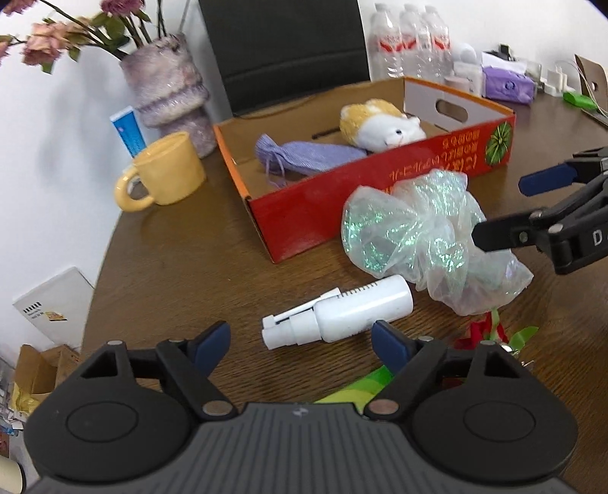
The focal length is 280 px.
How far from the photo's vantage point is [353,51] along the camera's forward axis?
1.284 feet

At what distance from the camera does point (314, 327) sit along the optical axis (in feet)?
0.557

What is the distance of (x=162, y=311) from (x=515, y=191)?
1.280 ft

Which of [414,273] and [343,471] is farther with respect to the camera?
[414,273]

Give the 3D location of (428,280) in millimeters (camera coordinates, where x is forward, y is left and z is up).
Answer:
(157, -76, -15)

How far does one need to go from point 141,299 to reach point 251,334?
13.6 cm

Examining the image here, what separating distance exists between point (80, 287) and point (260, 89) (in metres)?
0.773

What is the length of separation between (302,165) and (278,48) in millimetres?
250

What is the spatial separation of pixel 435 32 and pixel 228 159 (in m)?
0.604

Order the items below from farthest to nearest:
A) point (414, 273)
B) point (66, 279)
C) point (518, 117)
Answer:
point (66, 279)
point (518, 117)
point (414, 273)

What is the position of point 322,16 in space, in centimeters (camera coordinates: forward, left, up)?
(34.0, -3.5, 39.1)

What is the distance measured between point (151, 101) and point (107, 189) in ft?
0.969

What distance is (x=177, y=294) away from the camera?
24.7 centimetres

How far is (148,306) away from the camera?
24.4 centimetres

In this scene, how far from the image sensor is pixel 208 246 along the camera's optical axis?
11.30 inches

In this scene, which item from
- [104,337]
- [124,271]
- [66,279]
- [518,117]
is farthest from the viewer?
[66,279]

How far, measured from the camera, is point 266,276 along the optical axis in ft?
0.784

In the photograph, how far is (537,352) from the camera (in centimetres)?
13.4

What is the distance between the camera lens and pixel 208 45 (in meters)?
0.416

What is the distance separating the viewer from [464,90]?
44.6cm

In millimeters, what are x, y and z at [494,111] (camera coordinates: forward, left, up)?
(263, -245, 183)

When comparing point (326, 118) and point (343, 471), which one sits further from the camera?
point (326, 118)
